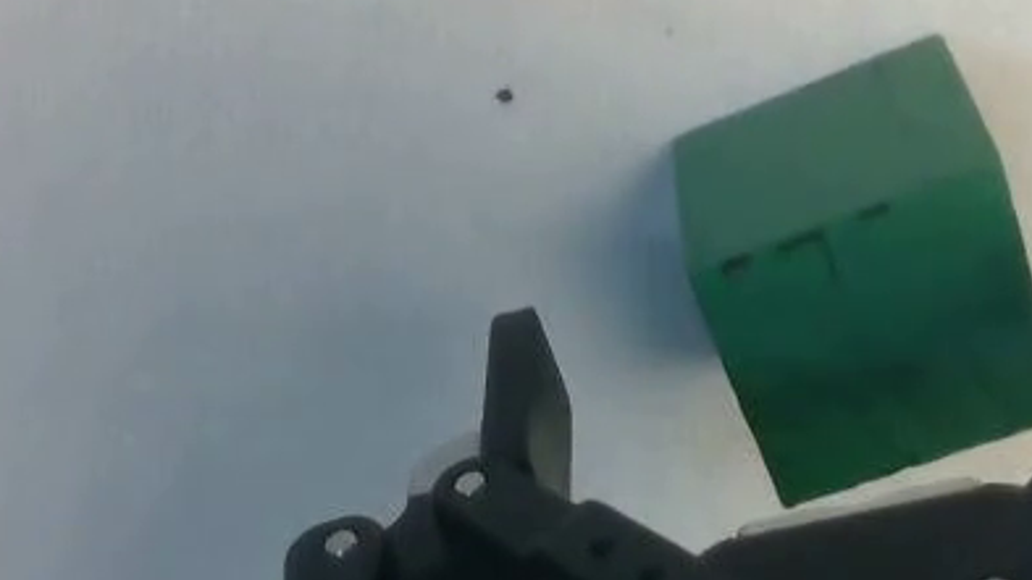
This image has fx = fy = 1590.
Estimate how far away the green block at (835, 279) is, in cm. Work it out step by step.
Actual size ≈ 4.6 cm
Edges: (707, 321), (1017, 220)
Apparent size = √((1017 − 707)² + (321 − 220)²) = 326 px
Depth = focal length × actual size / apparent size = 1590 × 4.6 / 326 = 22.4 cm
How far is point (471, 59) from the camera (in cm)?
27.3
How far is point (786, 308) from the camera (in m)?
0.233
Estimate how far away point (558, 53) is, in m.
0.273
